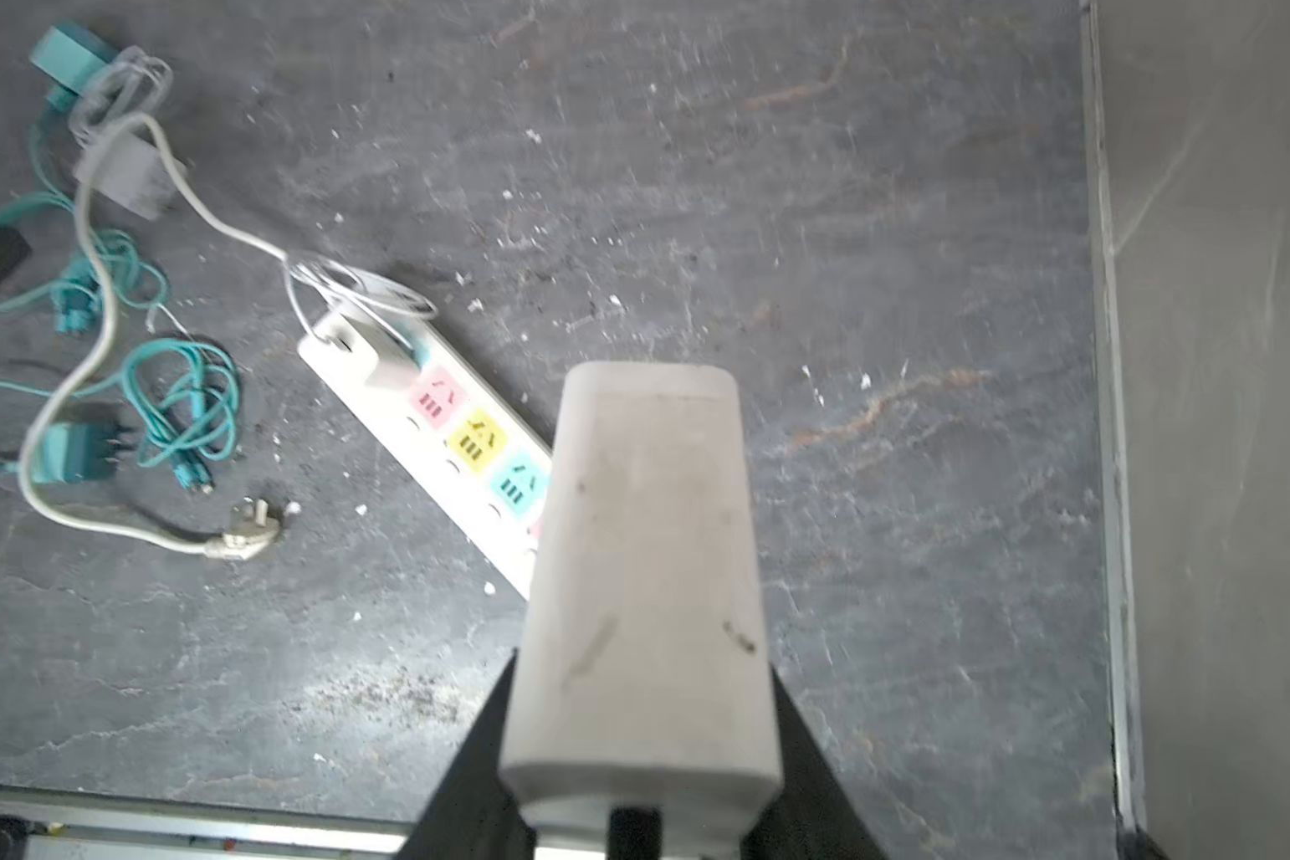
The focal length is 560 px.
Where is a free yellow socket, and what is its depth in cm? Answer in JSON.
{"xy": [479, 436], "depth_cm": 40.2}
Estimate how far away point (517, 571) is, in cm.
39.0
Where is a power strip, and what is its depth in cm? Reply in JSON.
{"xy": [429, 408], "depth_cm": 40.5}
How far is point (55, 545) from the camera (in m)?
0.410
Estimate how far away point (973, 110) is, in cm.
48.5
